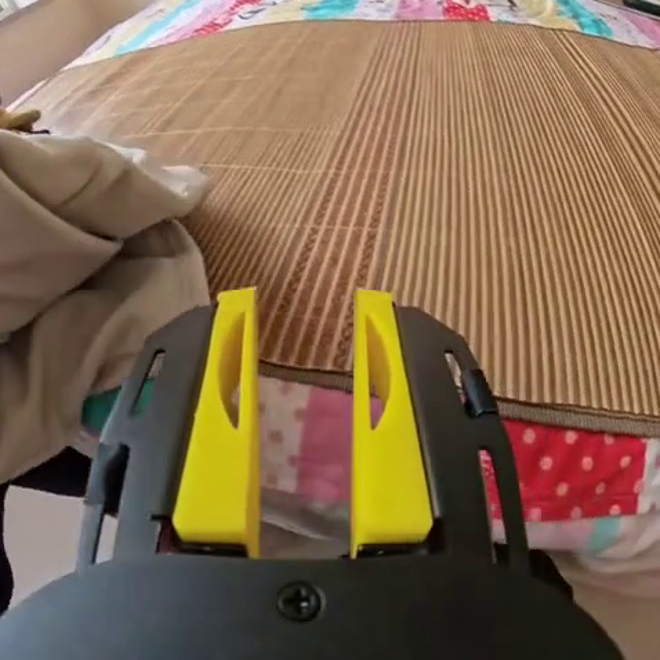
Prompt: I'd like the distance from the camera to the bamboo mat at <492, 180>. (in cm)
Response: Depth: 33.6 centimetres.

